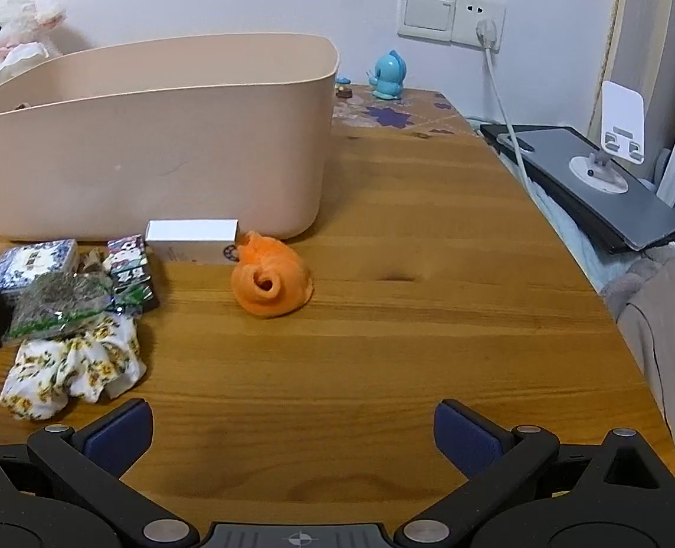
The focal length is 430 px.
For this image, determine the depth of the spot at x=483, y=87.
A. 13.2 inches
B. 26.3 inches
B
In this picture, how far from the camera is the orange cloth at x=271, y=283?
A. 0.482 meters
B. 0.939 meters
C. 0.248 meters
C
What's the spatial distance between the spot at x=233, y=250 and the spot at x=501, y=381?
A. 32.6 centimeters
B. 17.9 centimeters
B
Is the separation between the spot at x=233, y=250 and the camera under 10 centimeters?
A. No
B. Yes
A
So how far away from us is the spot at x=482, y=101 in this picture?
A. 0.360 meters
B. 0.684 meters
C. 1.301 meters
B
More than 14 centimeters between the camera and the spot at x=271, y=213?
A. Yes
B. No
A
